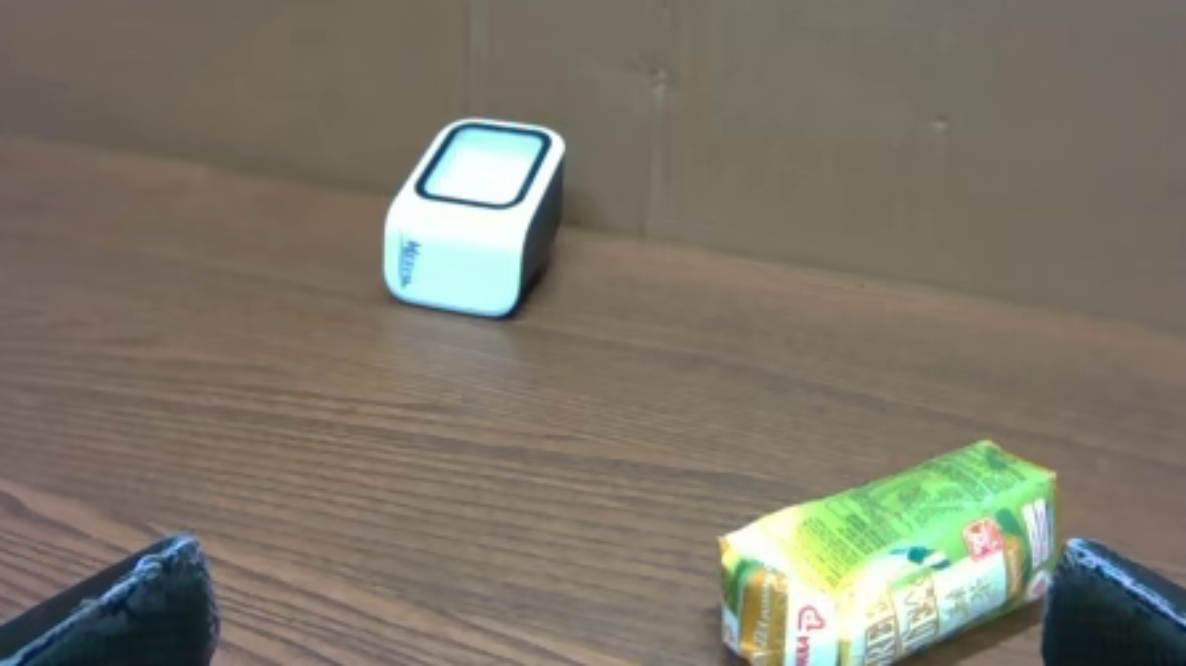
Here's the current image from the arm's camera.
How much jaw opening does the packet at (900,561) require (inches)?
roughly 2.3 inches

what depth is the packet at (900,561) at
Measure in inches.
It's about 11.7 inches away.

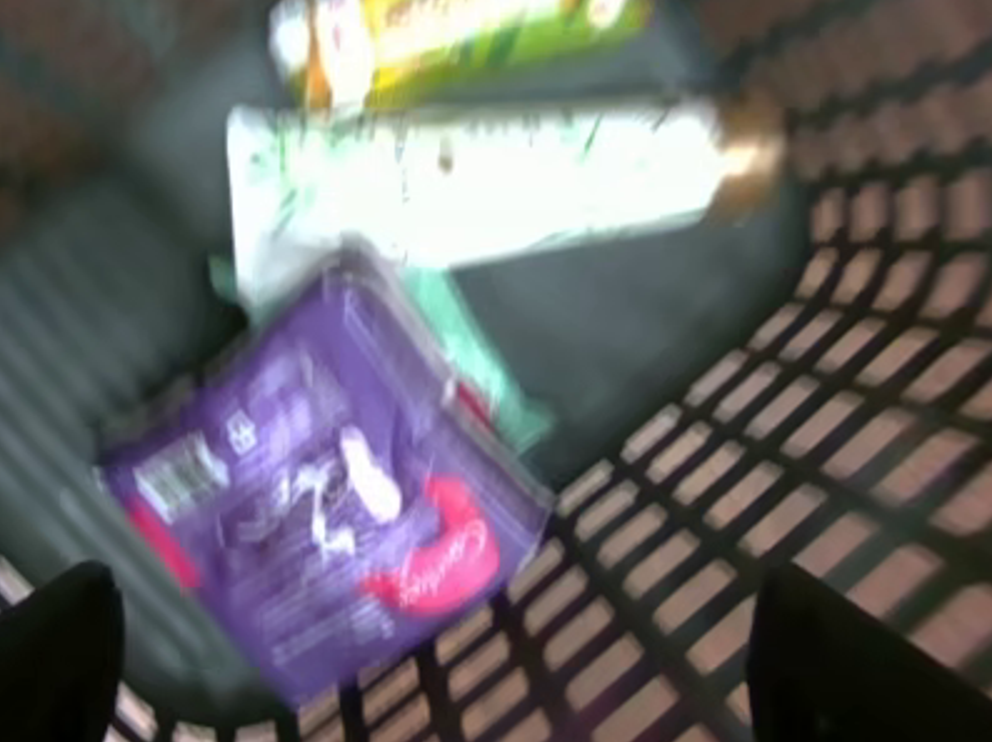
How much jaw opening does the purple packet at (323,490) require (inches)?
roughly 4.6 inches

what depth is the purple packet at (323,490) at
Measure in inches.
It's about 10.8 inches away.

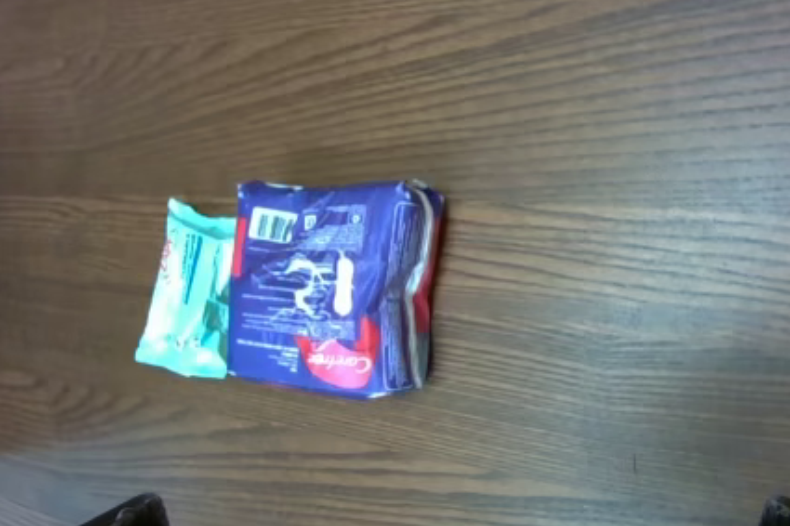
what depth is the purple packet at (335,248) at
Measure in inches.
It's about 13.7 inches away.

